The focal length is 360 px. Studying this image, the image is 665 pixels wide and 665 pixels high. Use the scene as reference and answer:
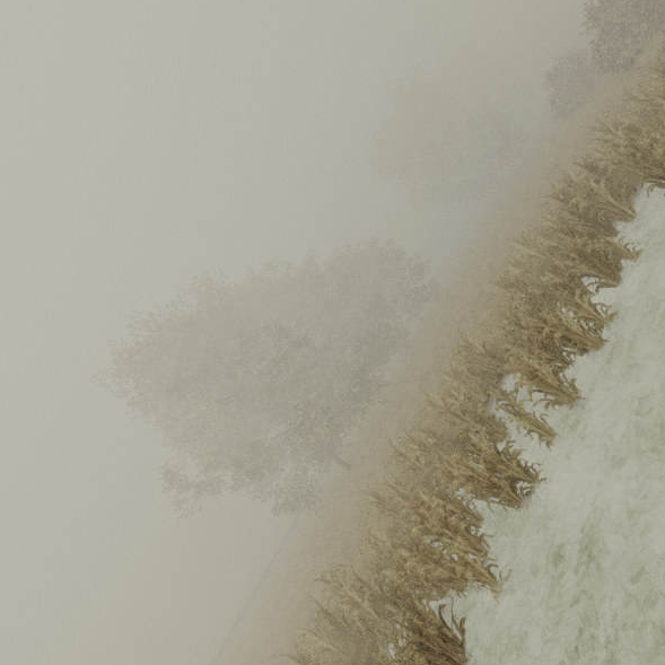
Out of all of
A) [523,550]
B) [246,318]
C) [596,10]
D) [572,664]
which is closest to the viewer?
[572,664]

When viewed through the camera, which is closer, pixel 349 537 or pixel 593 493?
pixel 593 493

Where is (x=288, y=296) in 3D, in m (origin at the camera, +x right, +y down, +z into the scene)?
(-3.76, -3.11, 30.78)

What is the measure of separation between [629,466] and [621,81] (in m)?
20.8

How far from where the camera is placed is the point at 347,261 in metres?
33.9

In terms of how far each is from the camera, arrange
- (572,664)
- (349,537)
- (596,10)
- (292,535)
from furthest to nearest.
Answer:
1. (292,535)
2. (596,10)
3. (349,537)
4. (572,664)

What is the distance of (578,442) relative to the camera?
7199 millimetres

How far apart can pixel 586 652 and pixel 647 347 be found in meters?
5.25

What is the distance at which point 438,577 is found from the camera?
7156 mm

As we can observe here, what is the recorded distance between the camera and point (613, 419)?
6747mm

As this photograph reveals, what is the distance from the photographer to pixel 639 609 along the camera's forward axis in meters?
4.65

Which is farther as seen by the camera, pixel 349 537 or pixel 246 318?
pixel 246 318

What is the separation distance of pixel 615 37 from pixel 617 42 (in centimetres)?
22

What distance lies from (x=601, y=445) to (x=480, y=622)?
13.2 ft

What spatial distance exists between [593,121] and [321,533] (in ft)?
90.6

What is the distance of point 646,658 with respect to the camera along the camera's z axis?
428cm

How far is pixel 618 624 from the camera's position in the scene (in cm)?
478

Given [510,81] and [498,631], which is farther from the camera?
[510,81]

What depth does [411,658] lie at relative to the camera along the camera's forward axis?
20.0ft

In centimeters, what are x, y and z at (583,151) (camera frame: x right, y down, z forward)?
(1198, -865, 1717)
